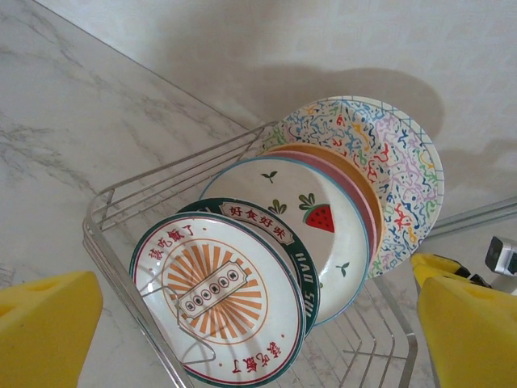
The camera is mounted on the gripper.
To get the strawberry at pixel (320, 217) closer to the gripper, should someone slide it right or left in the camera image?
left
Does the large multicolour plate at pixel (392, 153) appear somewhere other than left of the photo's centre?
yes
